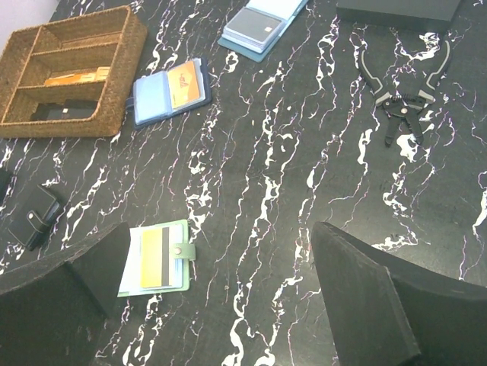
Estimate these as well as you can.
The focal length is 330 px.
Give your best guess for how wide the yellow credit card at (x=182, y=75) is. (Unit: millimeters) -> Something like 53 mm.
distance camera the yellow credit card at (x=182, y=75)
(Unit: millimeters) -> 595 mm or so.
